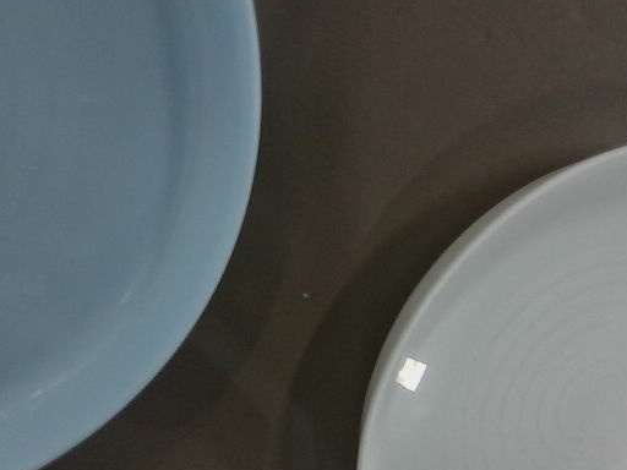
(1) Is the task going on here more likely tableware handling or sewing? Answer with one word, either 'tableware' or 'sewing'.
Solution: Tableware
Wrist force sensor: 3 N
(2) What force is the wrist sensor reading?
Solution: The wrist force sensor reads 3 N.
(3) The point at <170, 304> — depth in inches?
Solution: 4.9 in.
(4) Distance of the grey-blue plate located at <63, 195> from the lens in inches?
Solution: 4.9 in.
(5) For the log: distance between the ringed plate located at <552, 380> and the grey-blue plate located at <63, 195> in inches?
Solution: 6.0 in.
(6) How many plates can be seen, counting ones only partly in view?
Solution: Two plates
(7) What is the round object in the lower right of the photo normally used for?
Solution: It is normally used for serving food.
